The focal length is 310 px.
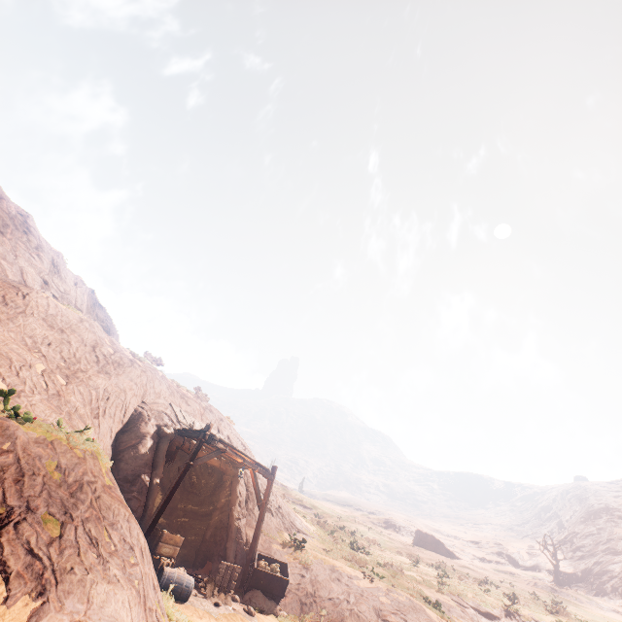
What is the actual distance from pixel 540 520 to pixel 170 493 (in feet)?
303

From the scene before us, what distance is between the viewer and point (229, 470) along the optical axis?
1573 centimetres

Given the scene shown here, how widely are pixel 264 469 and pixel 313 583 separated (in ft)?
16.0

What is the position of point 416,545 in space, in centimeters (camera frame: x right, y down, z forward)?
(1665, 3705, 4909)

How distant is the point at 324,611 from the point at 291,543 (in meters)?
4.40

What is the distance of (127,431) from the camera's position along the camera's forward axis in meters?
12.5

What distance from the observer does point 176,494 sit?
17609 mm

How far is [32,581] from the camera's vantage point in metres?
4.39

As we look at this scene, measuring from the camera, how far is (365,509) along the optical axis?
67688 mm

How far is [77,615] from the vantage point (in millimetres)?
4391

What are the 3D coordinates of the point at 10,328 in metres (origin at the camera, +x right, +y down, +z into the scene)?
(-11.13, 0.63, 11.51)

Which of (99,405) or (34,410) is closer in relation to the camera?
(34,410)

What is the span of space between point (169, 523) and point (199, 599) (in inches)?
301

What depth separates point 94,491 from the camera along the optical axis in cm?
653

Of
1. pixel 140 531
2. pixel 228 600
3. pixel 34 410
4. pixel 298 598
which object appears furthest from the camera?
pixel 298 598

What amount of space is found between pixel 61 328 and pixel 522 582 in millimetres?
58351

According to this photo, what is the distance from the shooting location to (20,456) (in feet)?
19.3

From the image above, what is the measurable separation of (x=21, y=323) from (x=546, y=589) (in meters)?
57.9

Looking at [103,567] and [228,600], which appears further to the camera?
[228,600]

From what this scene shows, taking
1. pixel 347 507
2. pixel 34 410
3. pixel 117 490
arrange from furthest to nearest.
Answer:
pixel 347 507 → pixel 34 410 → pixel 117 490

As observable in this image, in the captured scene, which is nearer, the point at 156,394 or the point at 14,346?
the point at 14,346

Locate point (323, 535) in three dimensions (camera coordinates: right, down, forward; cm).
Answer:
(80, 1475, 2039)

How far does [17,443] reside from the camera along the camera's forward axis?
235 inches
